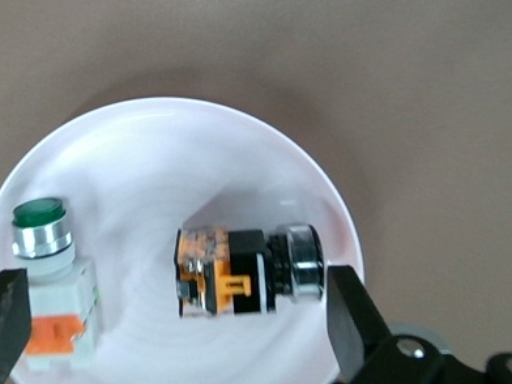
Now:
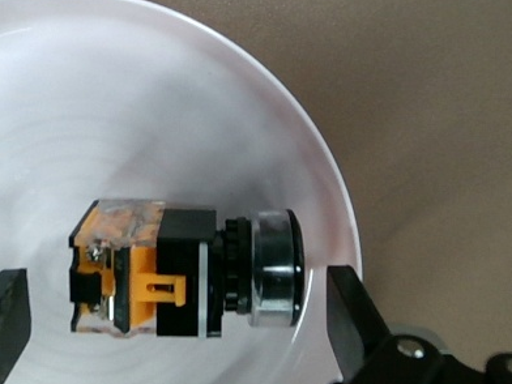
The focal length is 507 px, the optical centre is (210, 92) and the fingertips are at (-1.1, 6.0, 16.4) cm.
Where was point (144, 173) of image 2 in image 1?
[208, 206]
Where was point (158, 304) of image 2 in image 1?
[234, 295]
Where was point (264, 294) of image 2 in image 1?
[300, 282]
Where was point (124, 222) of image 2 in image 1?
[204, 244]
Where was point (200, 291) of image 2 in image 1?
[260, 285]
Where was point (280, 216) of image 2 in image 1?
[305, 231]
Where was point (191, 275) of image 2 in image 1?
[253, 275]
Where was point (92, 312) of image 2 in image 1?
[191, 304]
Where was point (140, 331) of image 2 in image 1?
[223, 312]
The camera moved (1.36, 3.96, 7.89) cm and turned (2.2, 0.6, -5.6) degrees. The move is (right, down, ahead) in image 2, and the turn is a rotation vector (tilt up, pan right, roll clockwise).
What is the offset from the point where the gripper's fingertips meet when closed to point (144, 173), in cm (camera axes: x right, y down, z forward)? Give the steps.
Match in image 1: (208, 206)
Lens distortion: small
Without the rotation = (208, 206) rotated by (-2.2, -0.6, 5.6) degrees = (190, 226)
Parallax in y = 226 - 173 = 53 px
Pixels from centre = 226 - 92 = 134 px
Depth = (focal length * move down - pixels from centre * move ahead) / parallax = (507 * 3.96 - 134 * 7.89) / 53 = (2007.72 - 1057.26) / 53 = 950.46 / 53 = 17.9 cm
Right of the camera = (x - centre x) * depth / focal length = (144 - 210) * 17.9 / 507 = -2.3 cm
Down from the camera = (y - centre y) * depth / focal length = (173 - 92) * 17.9 / 507 = 2.9 cm
Offset = (right, down, depth) - fingertips = (-2.3, 2.9, 17.9) - (-1.1, 6.0, 16.4) = (-1.2, -3.1, 1.5) cm
Between the fingers? no
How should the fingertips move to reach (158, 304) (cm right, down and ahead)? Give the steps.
Match in image 1: (234, 295)
Lens distortion: small
Without the rotation = (234, 295) rotated by (-2.2, -0.6, 5.6) degrees = (208, 319)
Parallax in x = 208 - 158 = 50 px
Pixels from centre = 208 - 210 = -2 px
Depth = (focal length * move right - pixels from centre * move ahead) / parallax = (507 * 1.36 - (-2) * 7.89) / 50 = (689.52 - (-15.78)) / 50 = 705.3 / 50 = 14.1 cm
Right of the camera = (x - centre x) * depth / focal length = (158 - 210) * 14.1 / 507 = -1.4 cm
Down from the camera = (y - centre y) * depth / focal length = (304 - 92) * 14.1 / 507 = 5.9 cm
Offset = (right, down, depth) - fingertips = (-1.4, 5.9, 14.1) - (-1.1, 6.0, 16.4) = (-0.3, -0.1, -2.3) cm
Between the fingers? yes
